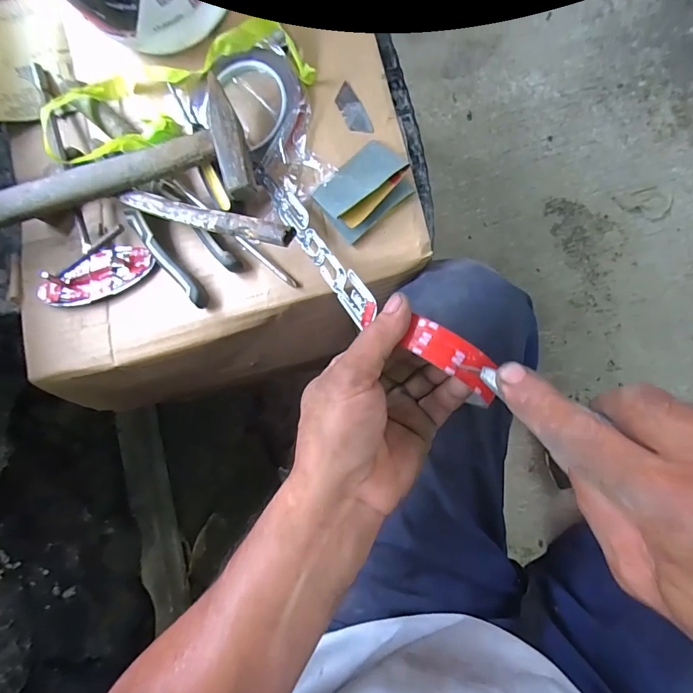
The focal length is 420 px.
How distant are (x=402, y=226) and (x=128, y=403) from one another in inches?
13.84

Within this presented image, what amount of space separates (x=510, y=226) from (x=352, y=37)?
0.520 m

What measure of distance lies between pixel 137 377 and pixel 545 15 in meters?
1.003

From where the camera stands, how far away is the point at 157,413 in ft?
2.583

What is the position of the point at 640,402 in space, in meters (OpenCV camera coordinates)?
(0.120, 0.023, 0.170)

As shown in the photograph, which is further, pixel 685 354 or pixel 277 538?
pixel 685 354

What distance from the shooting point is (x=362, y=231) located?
0.337 meters

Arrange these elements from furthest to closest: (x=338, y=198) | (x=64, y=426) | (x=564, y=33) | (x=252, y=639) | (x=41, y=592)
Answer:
1. (x=564, y=33)
2. (x=64, y=426)
3. (x=41, y=592)
4. (x=338, y=198)
5. (x=252, y=639)

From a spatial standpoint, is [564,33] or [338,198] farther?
[564,33]

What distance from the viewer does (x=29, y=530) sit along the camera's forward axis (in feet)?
1.959

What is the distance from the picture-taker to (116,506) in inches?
28.62

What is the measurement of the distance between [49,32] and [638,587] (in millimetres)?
632

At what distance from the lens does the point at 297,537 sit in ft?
0.721

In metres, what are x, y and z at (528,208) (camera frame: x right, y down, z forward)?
(0.343, -0.260, 0.786)

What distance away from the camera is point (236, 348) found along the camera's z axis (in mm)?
392

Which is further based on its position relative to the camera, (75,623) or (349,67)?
(75,623)

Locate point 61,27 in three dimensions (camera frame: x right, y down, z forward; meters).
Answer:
(-0.287, -0.322, 0.421)

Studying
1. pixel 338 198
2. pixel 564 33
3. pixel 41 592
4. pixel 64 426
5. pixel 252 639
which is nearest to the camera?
pixel 252 639

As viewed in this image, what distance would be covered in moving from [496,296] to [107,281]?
1.091ft

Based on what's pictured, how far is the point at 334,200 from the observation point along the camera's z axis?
33.9 centimetres

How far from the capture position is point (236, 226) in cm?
31.8

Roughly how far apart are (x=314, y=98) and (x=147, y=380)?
30.8 cm

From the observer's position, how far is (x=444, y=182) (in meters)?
0.810
